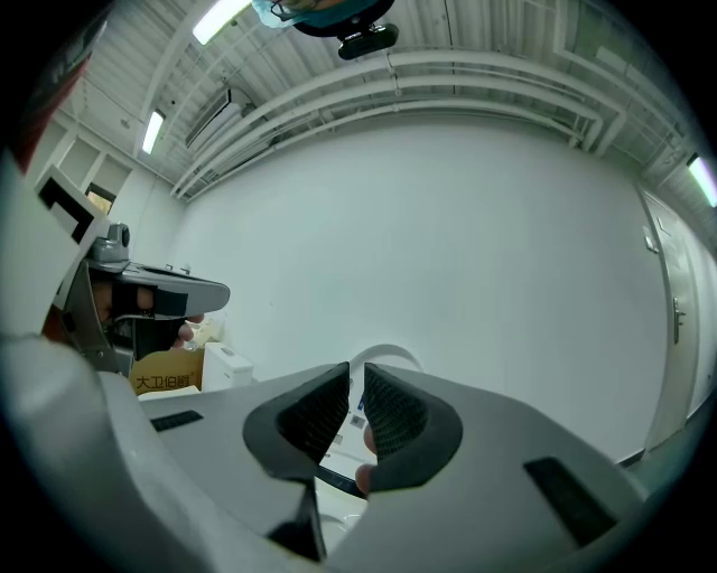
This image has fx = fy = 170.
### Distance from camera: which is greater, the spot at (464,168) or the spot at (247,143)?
the spot at (247,143)

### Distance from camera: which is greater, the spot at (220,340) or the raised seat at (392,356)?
the spot at (220,340)

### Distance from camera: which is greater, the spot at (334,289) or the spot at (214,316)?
the spot at (214,316)

